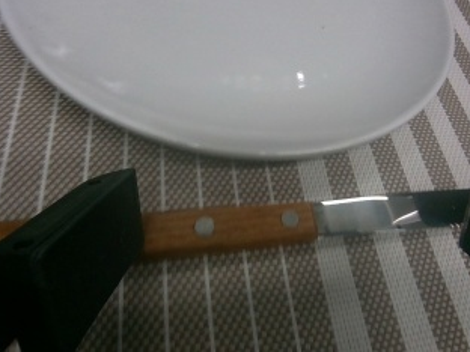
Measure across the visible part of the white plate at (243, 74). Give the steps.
Real size ≈ 15.0 cm
Edge pixels: (45, 75), (445, 75)
Size in pixels = 445 - 45 = 400 px
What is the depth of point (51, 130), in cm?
11.8
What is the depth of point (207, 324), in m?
0.098
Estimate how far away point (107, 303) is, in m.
0.097
